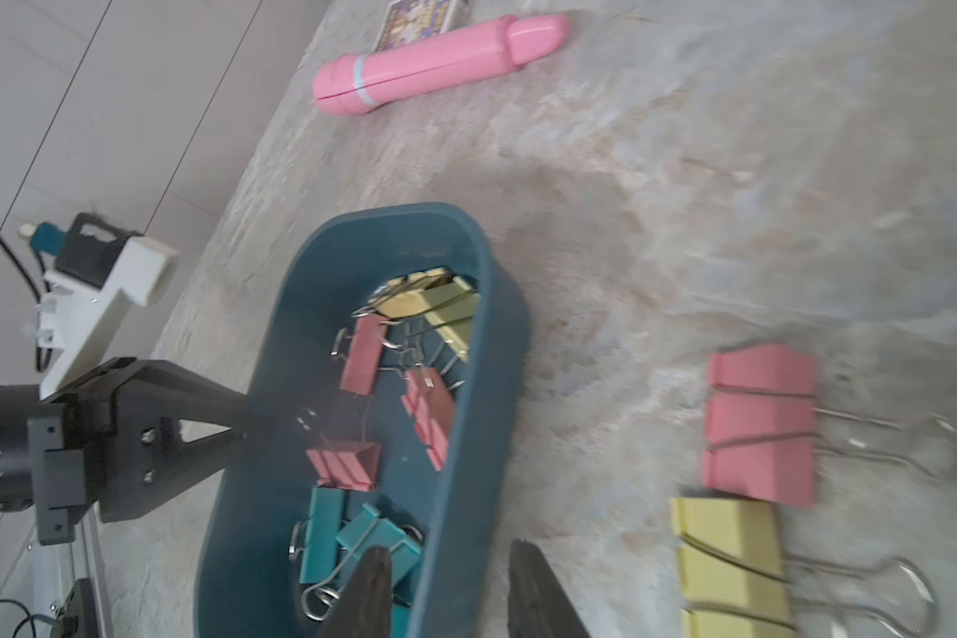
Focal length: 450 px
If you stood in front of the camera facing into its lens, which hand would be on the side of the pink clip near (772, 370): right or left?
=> Left
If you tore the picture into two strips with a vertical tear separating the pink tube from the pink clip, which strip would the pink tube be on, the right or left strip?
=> Left
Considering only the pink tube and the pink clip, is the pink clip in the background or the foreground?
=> The foreground
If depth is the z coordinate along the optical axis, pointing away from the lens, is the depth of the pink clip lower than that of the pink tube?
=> Yes
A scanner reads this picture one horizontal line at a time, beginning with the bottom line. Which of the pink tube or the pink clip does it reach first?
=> The pink clip
